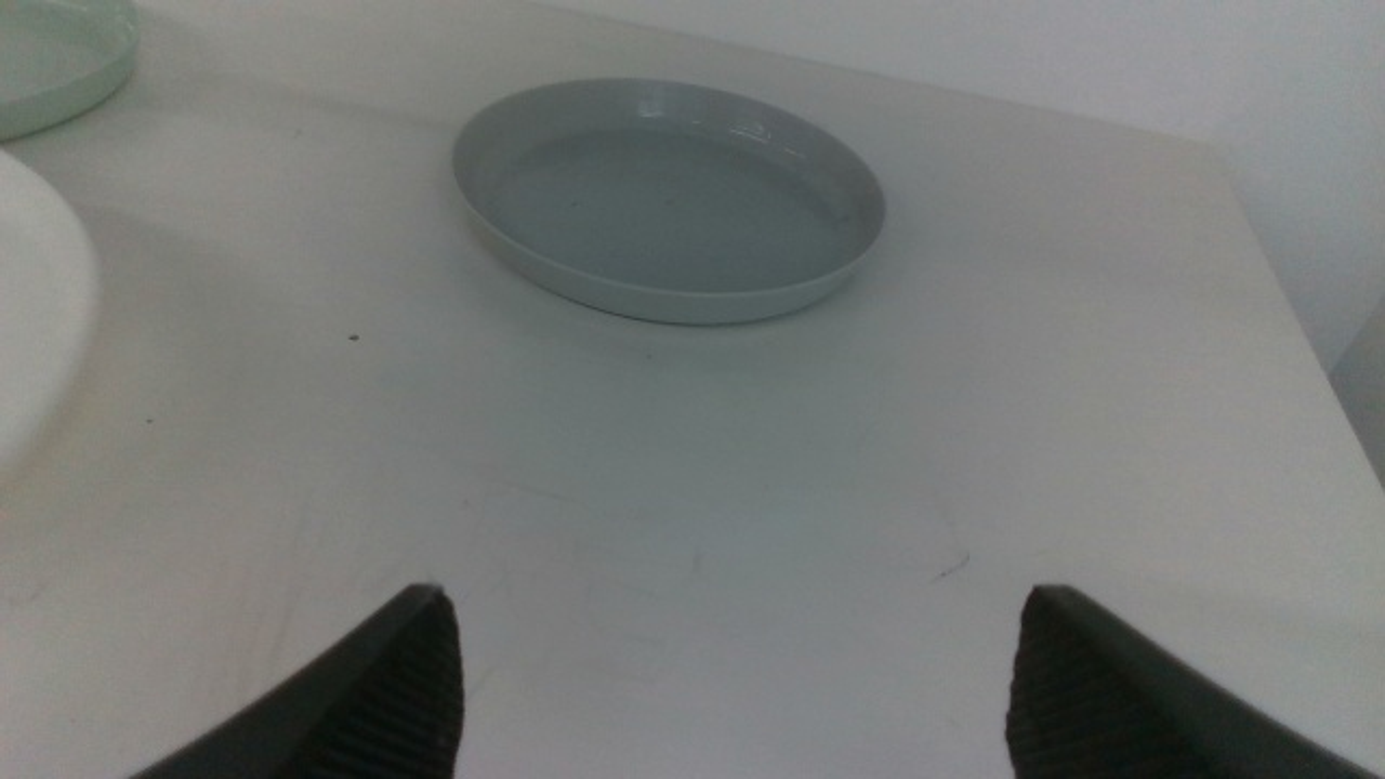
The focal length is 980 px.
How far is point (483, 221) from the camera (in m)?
0.372
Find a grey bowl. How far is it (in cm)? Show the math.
Location: (665, 197)
Opposite edges: (457, 175), (878, 228)
Apparent size = √((878 - 457)² + (228 - 175)²) = 424 px
Physical size ≈ 17.8 cm
Depth = focal length × physical size / apparent size = 980 × 17.8 / 424 = 41.1 cm
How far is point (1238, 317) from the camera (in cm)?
42.4
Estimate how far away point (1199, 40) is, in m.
0.546
